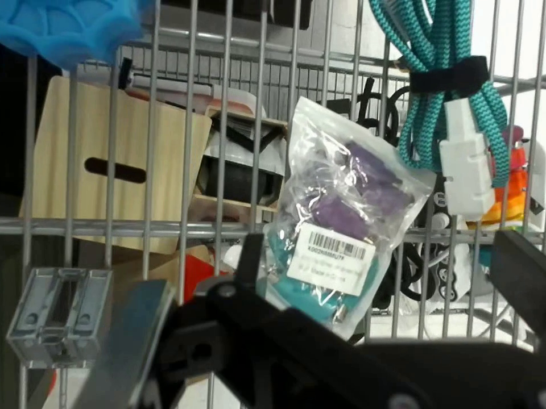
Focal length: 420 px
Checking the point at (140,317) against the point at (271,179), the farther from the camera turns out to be the point at (271,179).
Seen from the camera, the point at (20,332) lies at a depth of 8.5 inches.
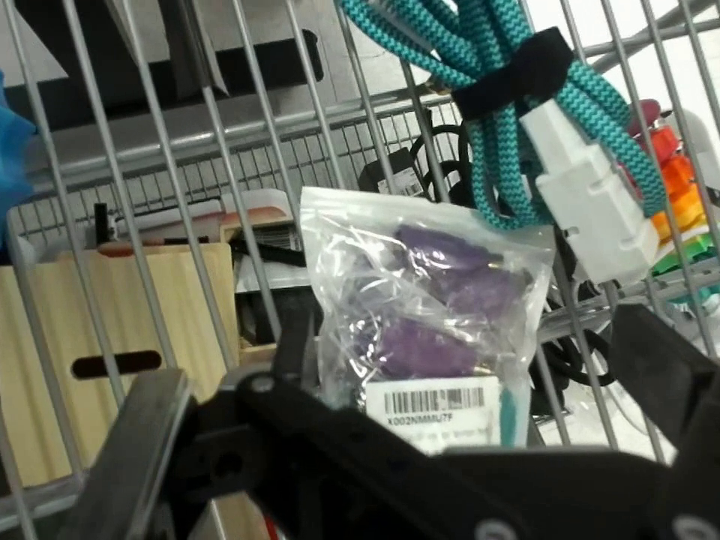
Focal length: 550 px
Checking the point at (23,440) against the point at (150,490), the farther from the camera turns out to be the point at (23,440).
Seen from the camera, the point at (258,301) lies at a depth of 23.5 inches.
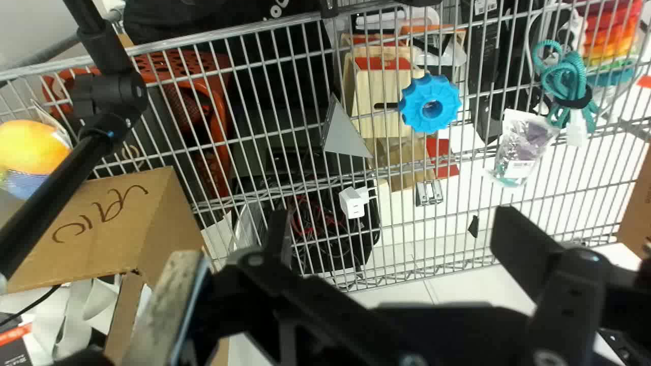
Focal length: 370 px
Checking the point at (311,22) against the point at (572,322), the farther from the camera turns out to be the point at (311,22).
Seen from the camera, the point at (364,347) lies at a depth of 2.8 inches.
